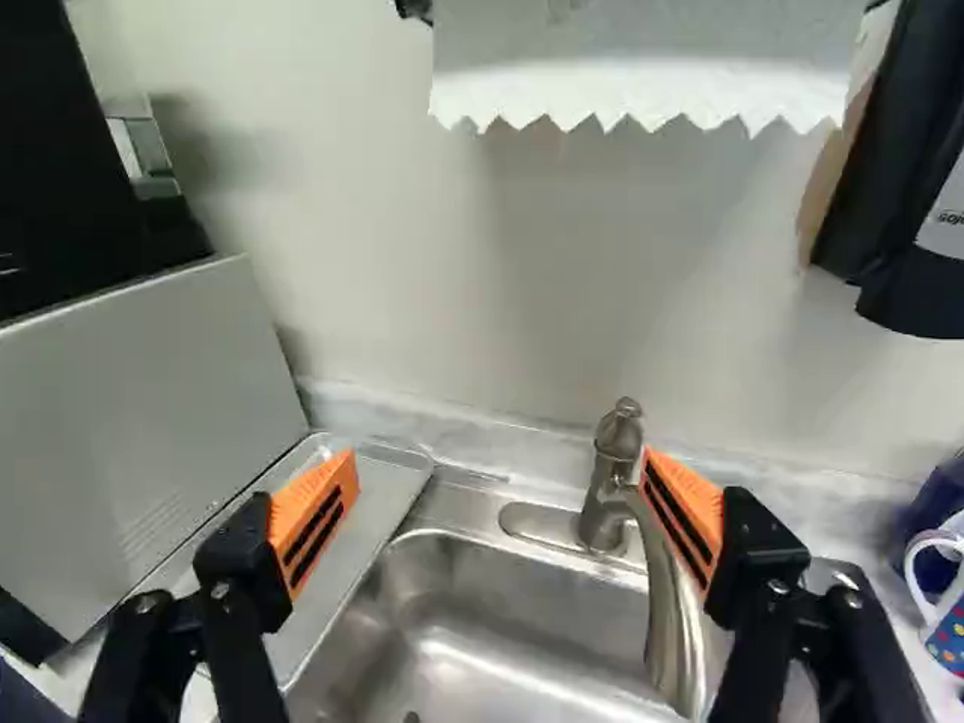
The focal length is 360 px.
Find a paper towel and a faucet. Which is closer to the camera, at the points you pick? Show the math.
Paper towel: at (758, 61), depth ≈ 15.5 cm
Faucet: at (674, 655), depth ≈ 20.4 cm
Comparison: 15.5 < 20.4
Answer: paper towel
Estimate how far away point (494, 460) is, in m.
0.567
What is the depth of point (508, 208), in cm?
40.0
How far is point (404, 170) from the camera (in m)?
0.412
